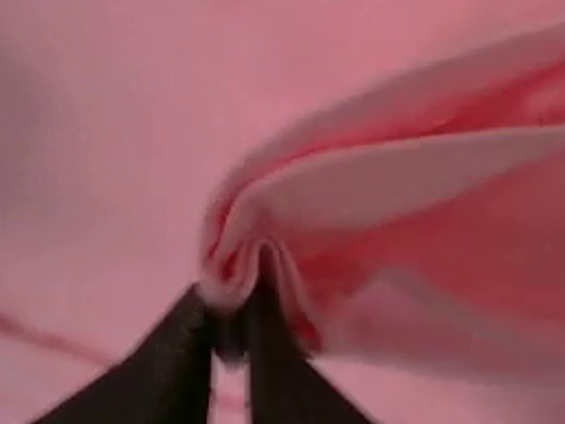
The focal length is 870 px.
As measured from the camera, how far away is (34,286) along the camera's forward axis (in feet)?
0.862

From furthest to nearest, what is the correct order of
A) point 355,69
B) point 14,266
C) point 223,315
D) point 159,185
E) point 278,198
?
point 14,266 → point 159,185 → point 355,69 → point 278,198 → point 223,315

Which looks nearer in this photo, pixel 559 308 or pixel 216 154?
pixel 559 308

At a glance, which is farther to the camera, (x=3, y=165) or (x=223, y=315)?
(x=3, y=165)

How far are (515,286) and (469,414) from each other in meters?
0.043

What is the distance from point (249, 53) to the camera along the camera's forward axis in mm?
205

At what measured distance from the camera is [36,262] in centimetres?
25.8

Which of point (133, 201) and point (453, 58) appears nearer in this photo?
point (453, 58)

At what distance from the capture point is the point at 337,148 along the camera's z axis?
0.598 ft

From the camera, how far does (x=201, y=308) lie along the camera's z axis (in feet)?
0.434

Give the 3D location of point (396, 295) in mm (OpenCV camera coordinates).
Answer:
(25, 18, 192)

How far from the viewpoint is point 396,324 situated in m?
0.196

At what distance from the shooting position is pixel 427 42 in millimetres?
187

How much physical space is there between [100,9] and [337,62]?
6.4 centimetres

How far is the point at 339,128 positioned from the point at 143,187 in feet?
0.221

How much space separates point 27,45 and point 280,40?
0.074 meters

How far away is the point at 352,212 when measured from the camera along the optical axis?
0.180 meters

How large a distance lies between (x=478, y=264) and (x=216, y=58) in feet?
0.259

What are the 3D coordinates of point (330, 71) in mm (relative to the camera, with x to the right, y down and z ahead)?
(11, -32, 199)

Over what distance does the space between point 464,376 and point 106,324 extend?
0.108 meters

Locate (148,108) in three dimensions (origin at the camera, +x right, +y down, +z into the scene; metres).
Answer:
(-0.035, -0.027, 0.222)

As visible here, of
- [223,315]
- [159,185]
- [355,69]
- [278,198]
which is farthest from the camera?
[159,185]

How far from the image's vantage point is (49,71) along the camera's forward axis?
0.754ft
